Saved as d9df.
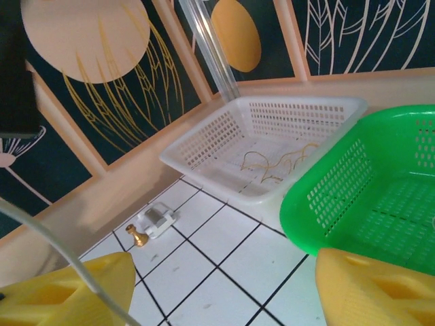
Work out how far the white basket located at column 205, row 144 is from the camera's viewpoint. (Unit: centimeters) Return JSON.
{"result_cm": 64.5}
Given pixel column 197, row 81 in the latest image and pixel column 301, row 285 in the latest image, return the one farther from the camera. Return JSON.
{"result": "pixel column 197, row 81 in the latest image"}
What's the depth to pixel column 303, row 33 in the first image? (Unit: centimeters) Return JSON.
{"result_cm": 51.9}
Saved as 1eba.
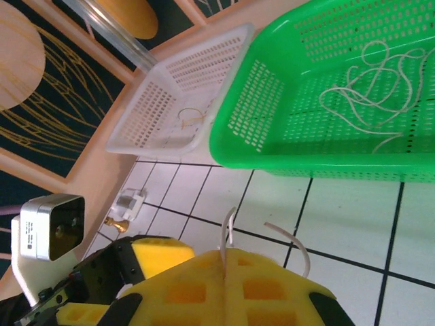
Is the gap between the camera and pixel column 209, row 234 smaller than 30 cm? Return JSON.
{"result": false}
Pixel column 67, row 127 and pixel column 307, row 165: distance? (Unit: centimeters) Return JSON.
{"result_cm": 64.0}
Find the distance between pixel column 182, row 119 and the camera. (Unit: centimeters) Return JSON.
{"result_cm": 65.1}
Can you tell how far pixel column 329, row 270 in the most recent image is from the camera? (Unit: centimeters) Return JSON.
{"result_cm": 27.7}
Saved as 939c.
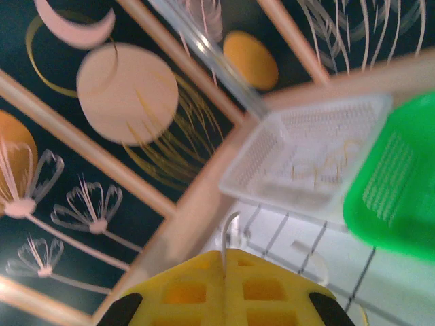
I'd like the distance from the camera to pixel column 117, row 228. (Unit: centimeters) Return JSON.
{"result_cm": 69.4}
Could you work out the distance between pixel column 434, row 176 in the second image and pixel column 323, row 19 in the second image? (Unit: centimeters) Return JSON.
{"result_cm": 25.7}
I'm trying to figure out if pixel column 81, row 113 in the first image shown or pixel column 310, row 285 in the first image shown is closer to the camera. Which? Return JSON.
{"result": "pixel column 310, row 285 in the first image shown"}
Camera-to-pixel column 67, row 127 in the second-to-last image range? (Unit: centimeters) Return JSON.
{"result_cm": 67.6}
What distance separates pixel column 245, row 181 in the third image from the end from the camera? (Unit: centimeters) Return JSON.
{"result_cm": 54.5}
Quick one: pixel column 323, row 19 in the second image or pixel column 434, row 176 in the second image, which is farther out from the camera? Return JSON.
{"result": "pixel column 323, row 19 in the second image"}
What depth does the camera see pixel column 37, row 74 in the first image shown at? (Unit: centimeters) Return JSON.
{"result_cm": 54.9}
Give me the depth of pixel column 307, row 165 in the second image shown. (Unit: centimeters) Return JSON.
{"result_cm": 24.2}
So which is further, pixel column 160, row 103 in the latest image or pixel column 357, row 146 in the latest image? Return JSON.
{"result": "pixel column 160, row 103 in the latest image"}
